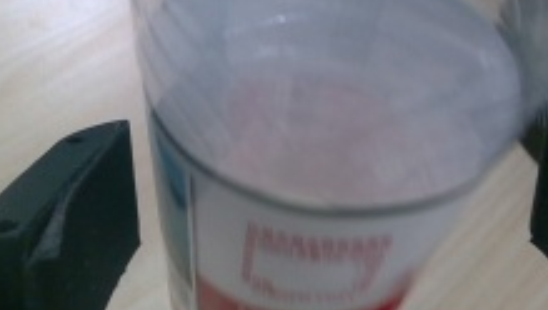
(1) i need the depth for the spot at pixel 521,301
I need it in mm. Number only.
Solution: 203
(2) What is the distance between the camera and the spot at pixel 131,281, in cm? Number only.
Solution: 19.8
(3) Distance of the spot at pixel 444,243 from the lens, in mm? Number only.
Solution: 215
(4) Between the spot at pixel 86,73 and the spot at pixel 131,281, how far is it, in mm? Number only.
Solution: 111
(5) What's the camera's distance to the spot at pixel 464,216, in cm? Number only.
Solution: 22.3
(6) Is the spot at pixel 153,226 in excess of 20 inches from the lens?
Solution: nope
